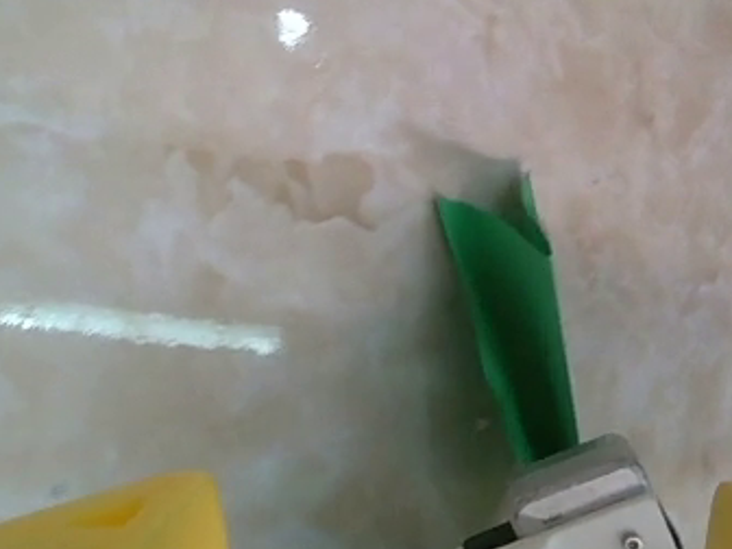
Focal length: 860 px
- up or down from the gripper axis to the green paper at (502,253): down
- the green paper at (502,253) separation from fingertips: 256 millimeters
